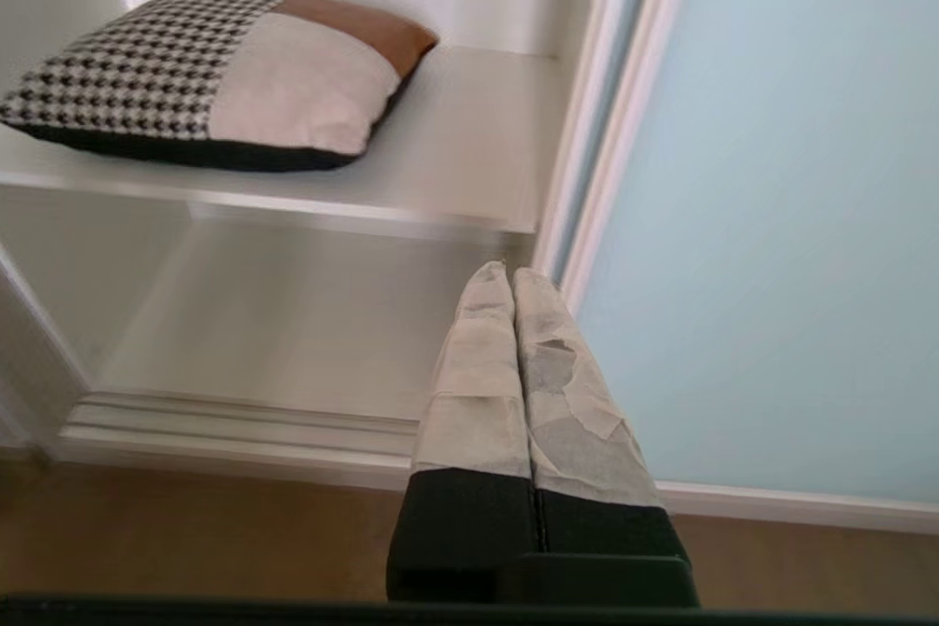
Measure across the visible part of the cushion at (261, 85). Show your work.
Real span ≈ 43.6 cm
Opposite edges: (19, 85), (405, 85)
Apparent span = 405 - 19 = 386 px
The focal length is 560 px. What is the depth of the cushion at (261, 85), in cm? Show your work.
Distance from the camera = focal length · real span / apparent span = 560 · 43.6 / 386 = 63.3 cm
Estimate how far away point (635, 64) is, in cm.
44.6
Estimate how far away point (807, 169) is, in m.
0.510
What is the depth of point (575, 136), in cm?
48.6
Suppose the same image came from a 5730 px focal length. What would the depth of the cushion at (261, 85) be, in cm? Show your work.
Distance from the camera = focal length · real span / apparent span = 5730 · 43.6 / 386 = 647.2 cm
